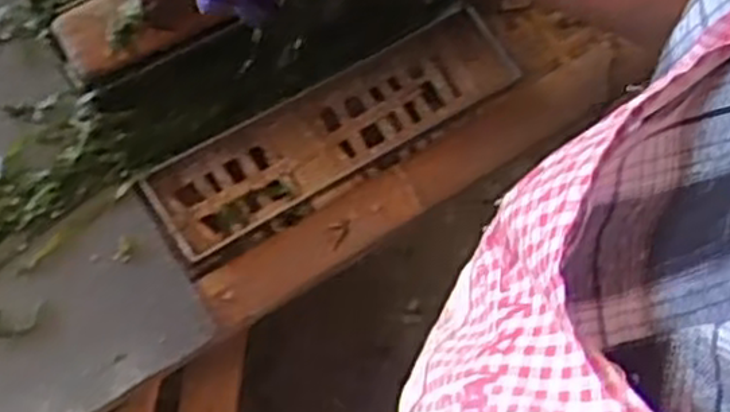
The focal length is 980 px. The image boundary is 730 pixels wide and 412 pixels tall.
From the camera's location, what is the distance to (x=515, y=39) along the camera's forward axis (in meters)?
0.662

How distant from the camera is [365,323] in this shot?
1518mm

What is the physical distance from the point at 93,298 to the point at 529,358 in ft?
0.984

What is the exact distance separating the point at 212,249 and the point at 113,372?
9.1 cm

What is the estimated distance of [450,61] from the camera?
635 millimetres

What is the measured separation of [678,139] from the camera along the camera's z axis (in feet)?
1.064

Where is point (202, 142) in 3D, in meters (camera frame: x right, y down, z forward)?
(-0.099, -0.039, 0.595)

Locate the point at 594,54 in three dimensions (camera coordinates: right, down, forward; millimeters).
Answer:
(152, -101, 652)

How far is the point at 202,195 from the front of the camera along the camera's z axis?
610mm

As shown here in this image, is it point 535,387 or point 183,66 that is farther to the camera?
point 183,66

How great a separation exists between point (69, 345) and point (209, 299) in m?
0.082

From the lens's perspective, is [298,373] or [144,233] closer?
[144,233]

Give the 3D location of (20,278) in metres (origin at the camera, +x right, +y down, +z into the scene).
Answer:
(-0.197, 0.041, 0.555)

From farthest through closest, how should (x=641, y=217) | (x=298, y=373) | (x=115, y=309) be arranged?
1. (x=298, y=373)
2. (x=115, y=309)
3. (x=641, y=217)

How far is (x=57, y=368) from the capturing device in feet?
1.773

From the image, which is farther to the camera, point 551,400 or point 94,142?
point 94,142

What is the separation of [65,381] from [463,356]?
255 mm

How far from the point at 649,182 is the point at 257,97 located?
339 mm

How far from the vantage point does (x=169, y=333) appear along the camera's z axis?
0.544 meters

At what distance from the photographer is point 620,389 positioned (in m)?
0.285

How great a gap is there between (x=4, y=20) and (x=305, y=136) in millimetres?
204

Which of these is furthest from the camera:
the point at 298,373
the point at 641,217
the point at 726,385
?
the point at 298,373

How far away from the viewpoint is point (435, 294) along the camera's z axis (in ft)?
5.040
